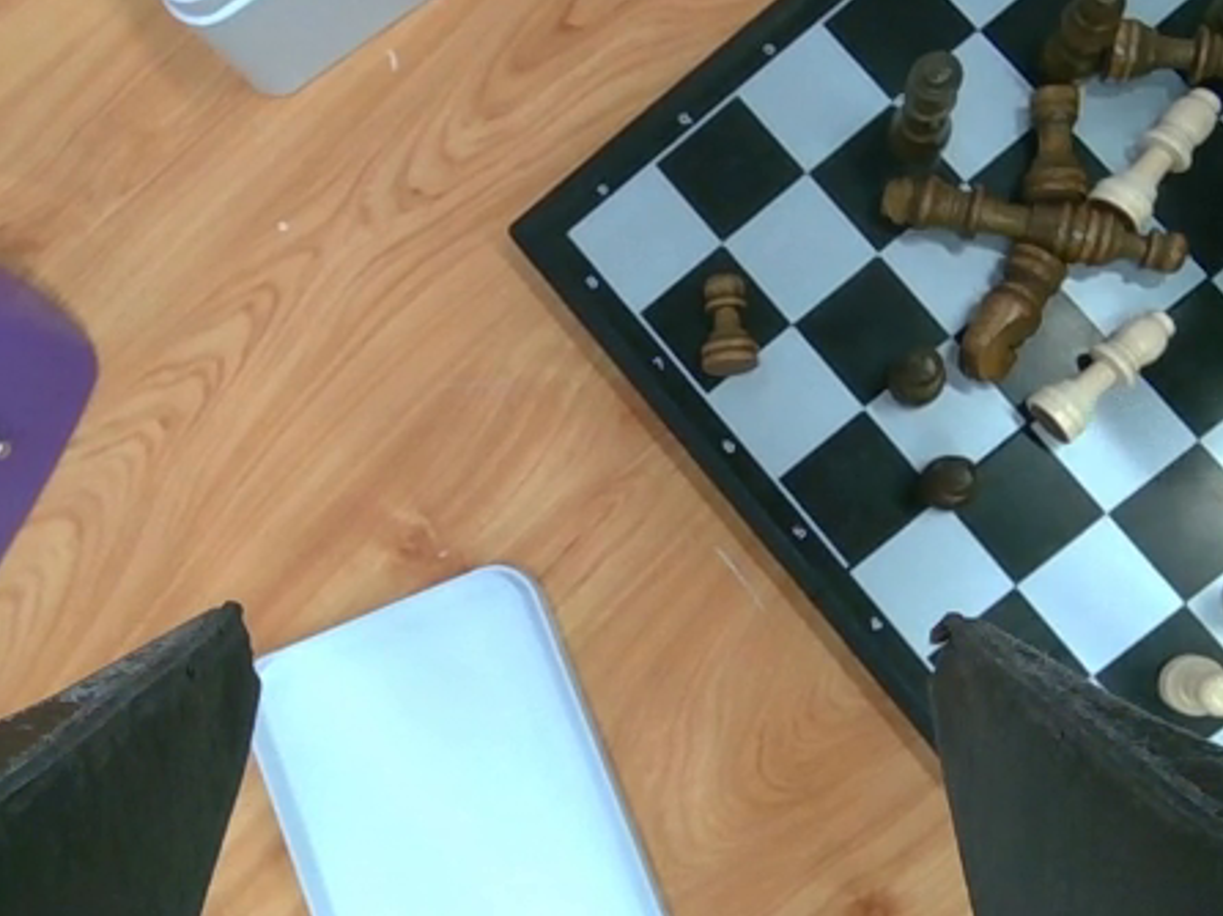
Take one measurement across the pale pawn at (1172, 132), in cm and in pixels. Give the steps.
Actual span ≈ 4.1 cm
Endpoints: (1119, 209), (1203, 88)
Span in the image = sqrt((1203 - 1119)^2 + (209 - 88)^2) = 147 px
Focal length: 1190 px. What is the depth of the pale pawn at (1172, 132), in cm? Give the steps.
Depth = focal length * actual span / span in the image = 1190 * 4.1 / 147 = 33.2 cm
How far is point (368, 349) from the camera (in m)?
0.38
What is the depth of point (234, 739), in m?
0.14
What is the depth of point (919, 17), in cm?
34.1
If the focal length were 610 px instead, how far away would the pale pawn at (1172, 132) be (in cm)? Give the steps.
Depth = focal length * actual span / span in the image = 610 * 4.1 / 147 = 17.0 cm
